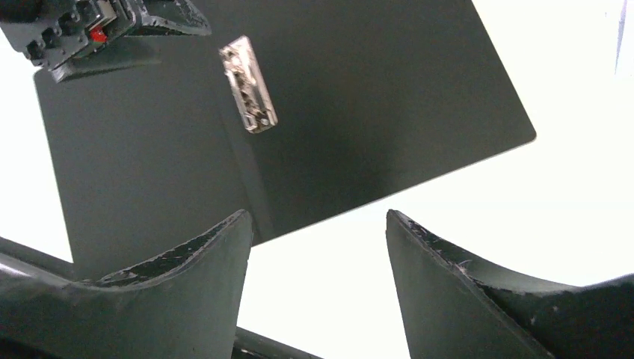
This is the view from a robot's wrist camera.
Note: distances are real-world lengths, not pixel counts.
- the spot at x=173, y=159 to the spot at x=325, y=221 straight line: 0.18 m
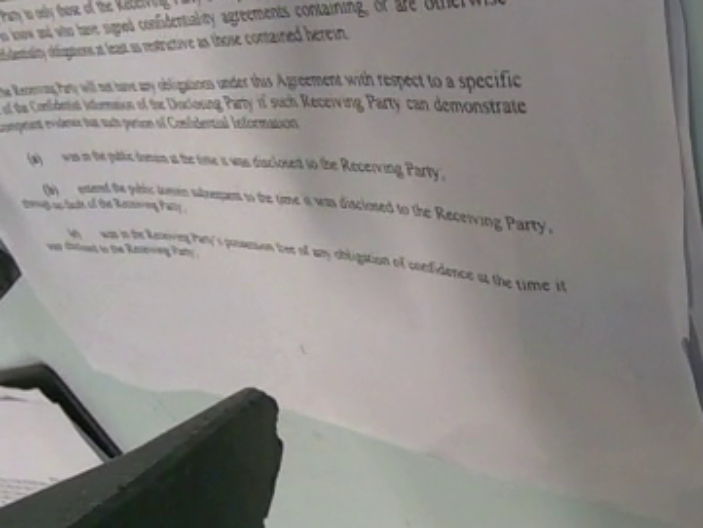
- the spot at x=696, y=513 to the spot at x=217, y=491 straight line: 0.10 m
